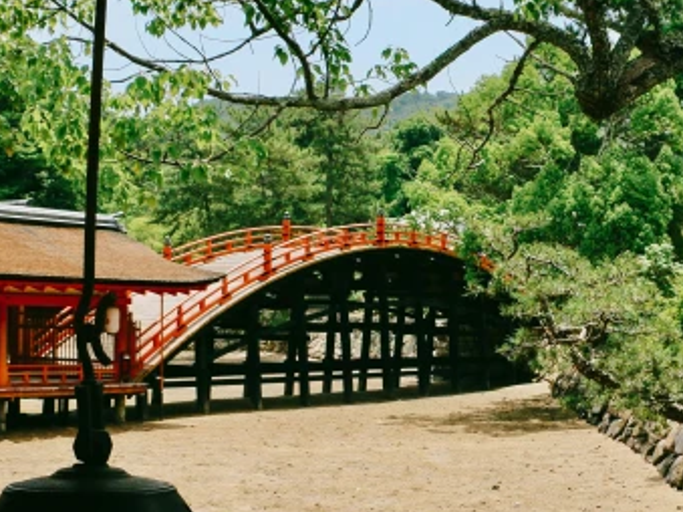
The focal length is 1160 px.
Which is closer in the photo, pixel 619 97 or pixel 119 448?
pixel 619 97

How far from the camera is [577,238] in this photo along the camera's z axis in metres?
21.5

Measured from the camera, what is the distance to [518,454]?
1699 centimetres

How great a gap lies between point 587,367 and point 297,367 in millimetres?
17091

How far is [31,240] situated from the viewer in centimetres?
2044

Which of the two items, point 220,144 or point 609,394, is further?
point 609,394

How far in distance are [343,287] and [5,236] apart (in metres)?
7.76

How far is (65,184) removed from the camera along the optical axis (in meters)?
43.8

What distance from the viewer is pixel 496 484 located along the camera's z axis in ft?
47.0

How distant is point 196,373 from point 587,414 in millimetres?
7584

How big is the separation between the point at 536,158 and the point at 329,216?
20.1 meters

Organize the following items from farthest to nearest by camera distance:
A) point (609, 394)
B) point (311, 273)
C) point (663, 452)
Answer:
point (311, 273) → point (663, 452) → point (609, 394)

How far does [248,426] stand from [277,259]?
432cm

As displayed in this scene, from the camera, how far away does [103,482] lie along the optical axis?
77.4 inches

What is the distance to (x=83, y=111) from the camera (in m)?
6.30

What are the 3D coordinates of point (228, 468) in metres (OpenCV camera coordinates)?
(-1.44, 2.76, 15.32)

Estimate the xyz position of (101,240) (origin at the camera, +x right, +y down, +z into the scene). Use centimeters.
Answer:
(-431, -28, 2160)

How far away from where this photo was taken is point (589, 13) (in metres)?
5.11

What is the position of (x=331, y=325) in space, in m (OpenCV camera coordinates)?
(-0.20, 1.53, 25.74)

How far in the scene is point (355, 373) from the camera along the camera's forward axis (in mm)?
27357

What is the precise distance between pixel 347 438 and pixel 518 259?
5811mm

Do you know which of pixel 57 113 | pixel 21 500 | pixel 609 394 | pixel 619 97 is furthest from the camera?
pixel 609 394

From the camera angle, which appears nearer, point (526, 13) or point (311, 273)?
point (526, 13)
